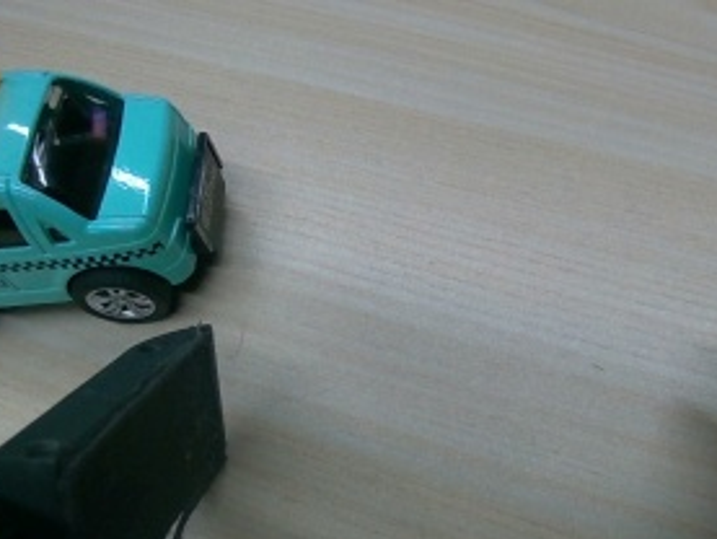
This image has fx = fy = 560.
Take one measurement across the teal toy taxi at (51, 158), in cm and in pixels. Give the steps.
Actual size: about 3.9 cm
Opposite edges: (51, 73), (51, 301)
Size in pixels = 301 - 73 = 228 px
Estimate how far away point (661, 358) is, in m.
0.106
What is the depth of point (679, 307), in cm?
11.1
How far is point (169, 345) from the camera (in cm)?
7.3
